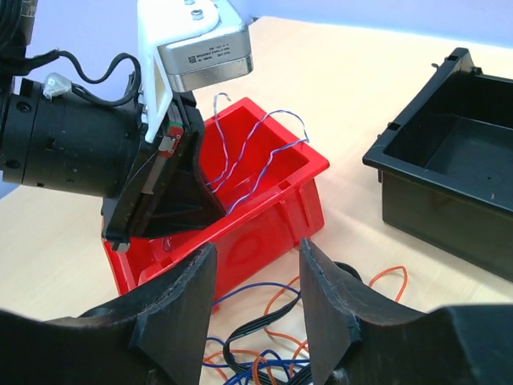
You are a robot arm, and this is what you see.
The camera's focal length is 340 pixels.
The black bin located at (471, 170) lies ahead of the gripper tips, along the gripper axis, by 121 mm.
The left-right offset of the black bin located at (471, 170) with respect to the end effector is 176 mm to the right.
